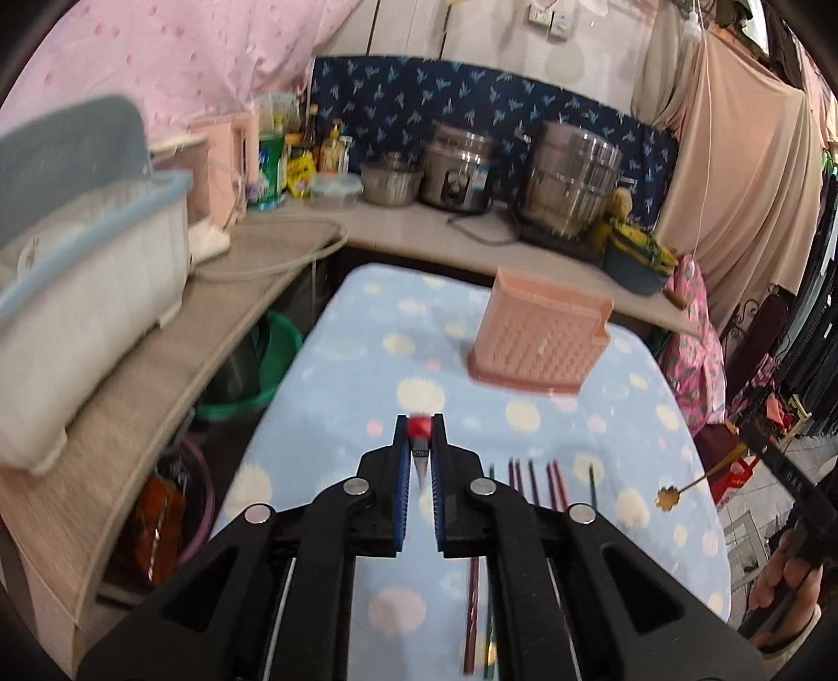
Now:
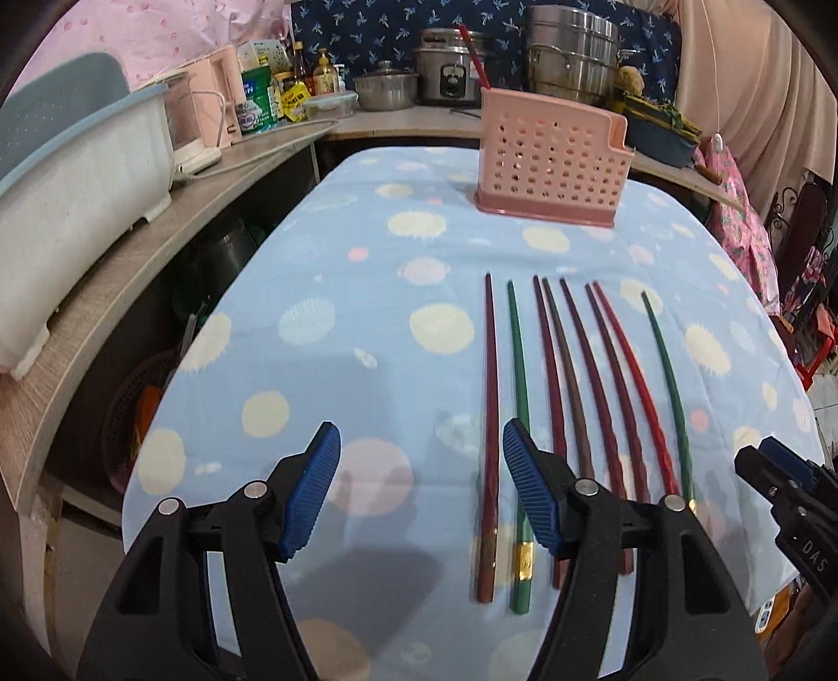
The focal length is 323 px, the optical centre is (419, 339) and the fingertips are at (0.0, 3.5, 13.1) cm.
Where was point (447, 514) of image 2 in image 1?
[447, 630]
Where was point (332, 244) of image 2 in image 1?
[350, 410]
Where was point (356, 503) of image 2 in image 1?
[394, 624]
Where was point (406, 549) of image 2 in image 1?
[424, 650]
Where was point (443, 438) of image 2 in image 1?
[444, 586]
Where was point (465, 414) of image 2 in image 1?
[457, 571]
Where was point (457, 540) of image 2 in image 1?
[453, 643]
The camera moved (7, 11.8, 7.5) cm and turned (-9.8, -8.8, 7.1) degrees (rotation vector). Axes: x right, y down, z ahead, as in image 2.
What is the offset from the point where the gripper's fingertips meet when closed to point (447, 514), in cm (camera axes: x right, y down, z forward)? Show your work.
Match in image 1: (447, 630)
Lens distortion: too large to triangulate
Depth by eye ≈ 14.8 cm
Right of the camera ≈ 1.4 cm
Down from the camera ≈ 9.0 cm
From the fingertips = (right, down, depth) - fingertips = (1.4, 9.0, 14.8) - (0.0, 3.5, 13.1) = (1.4, 5.5, 1.7) cm
Would the fingertips close on that exact spot? no
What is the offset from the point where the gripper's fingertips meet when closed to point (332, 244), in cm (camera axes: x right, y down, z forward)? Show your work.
Match in image 1: (350, 410)
Lens distortion: too large to triangulate
Depth by eye ≈ 30.0 cm
Right of the camera ≈ -8.6 cm
Down from the camera ≈ -9.3 cm
From the fingertips = (right, down, depth) - fingertips = (-8.6, -9.3, 30.0) - (0.0, 3.5, 13.1) = (-8.6, -12.8, 16.9) cm
Would the fingertips close on that exact spot? no
